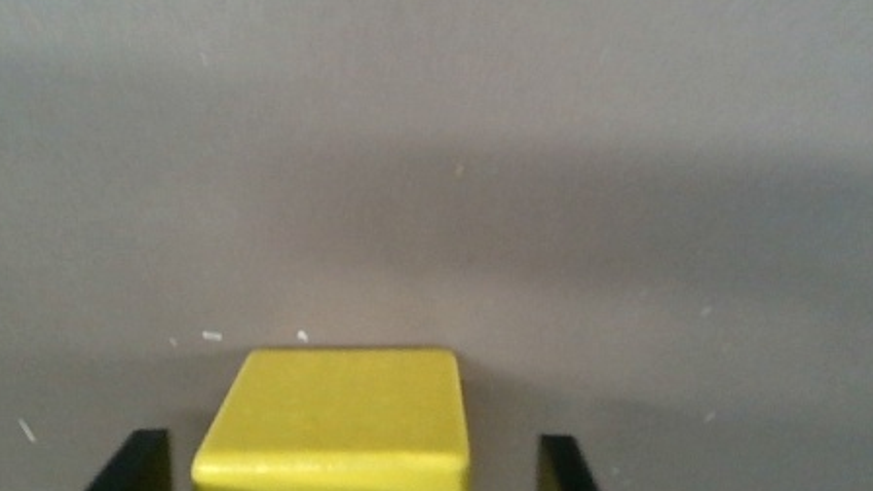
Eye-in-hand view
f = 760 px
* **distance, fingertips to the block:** 3.2 centimeters
